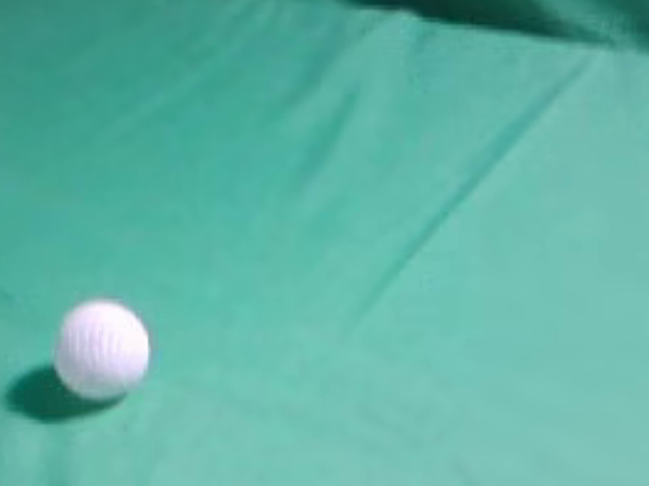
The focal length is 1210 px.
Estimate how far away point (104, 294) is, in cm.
57.4
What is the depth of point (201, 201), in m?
0.629
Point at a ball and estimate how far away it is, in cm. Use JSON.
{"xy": [104, 349], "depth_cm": 48.9}
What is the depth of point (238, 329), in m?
0.539
